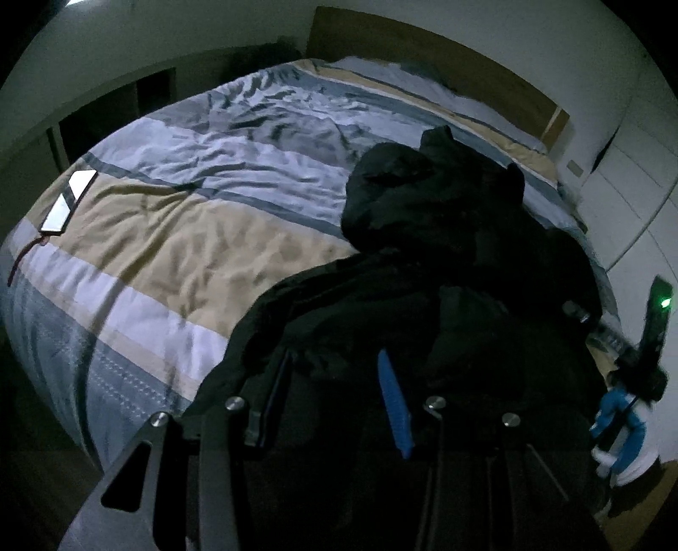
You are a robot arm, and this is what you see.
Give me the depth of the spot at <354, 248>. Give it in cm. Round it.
34 centimetres
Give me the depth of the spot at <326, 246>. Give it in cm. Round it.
33 centimetres
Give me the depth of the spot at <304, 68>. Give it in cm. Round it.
100 centimetres
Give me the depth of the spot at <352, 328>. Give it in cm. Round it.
21 centimetres
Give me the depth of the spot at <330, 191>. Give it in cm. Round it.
40 centimetres
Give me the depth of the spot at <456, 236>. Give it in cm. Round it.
28 centimetres
